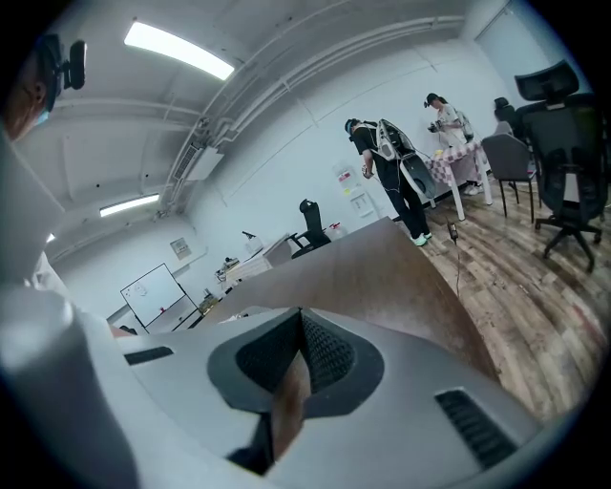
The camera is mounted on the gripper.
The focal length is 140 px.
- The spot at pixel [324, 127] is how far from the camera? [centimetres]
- 198 cm
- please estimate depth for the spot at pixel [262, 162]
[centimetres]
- 253 cm
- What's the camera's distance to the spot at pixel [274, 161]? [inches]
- 96 in
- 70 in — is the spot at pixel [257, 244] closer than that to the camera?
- Nope
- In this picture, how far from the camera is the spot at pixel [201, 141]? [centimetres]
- 209 cm
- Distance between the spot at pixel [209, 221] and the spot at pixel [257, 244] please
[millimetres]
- 2038 mm
